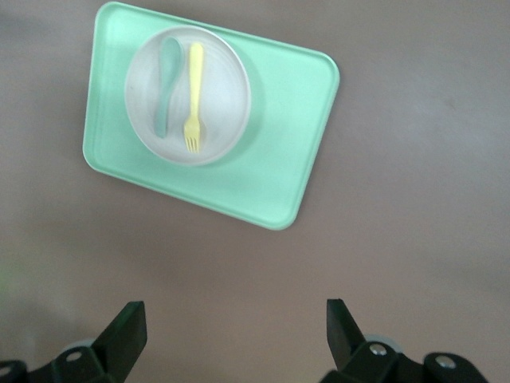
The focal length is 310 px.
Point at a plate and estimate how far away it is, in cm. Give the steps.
Location: (225, 95)
Edge pixels: (187, 25), (187, 164)
Size in the image = 164 - 25 = 139 px
Actual size ≈ 20.0 cm
Distance = focal length × actual size / size in the image = 310 × 20.0 / 139 = 44.6 cm
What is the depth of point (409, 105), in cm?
41.5
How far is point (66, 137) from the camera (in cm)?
53.8
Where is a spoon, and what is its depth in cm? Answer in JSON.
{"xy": [170, 48], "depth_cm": 44.2}
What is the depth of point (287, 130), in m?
0.45
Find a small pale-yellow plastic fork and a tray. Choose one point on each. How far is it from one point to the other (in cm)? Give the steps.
Small pale-yellow plastic fork: at (192, 127), depth ≈ 47.1 cm
Tray: at (256, 185), depth ≈ 48.4 cm
Gap in the image plane ≈ 13.2 cm
Depth gap = 48.4 - 47.1 = 1.3 cm
Total distance = √(gap in the image plane² + depth gap²) = √(13.2² + 1.3²) = 13.3 cm
